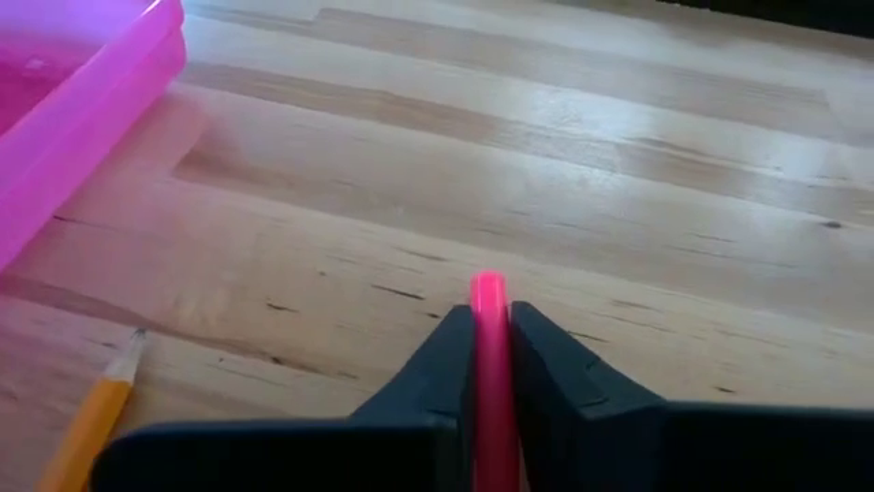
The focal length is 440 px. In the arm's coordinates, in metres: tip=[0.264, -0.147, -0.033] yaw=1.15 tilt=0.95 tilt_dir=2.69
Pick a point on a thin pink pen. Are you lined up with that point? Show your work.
Thin pink pen: at (488, 321)
Where the gripper would land if lowered straight down: (484, 323)
Gap right in the picture ≈ -0.001 m
Gap up in the picture ≈ -0.005 m
Picture right, in the arm's axes = (cos(yaw), sin(yaw)) = (cos(1.15), sin(1.15)) = (0.408, 0.913)
Picture up, in the arm's axes = (-sin(yaw), cos(yaw)) = (-0.913, 0.408)
Move = gap right · picture right + gap up · picture up = -0.001 · (0.408, 0.913) + (-0.005) · (-0.913, 0.408) = (0.004, -0.003) m
Goal = tip + move = (0.264, -0.147) + (0.004, -0.003) = (0.268, -0.150) m
Distance to move = √(0.004² + (-0.003)²) = 0.005 m
Lined up (within 0.02 m)? 0.005 < 0.02, so yes
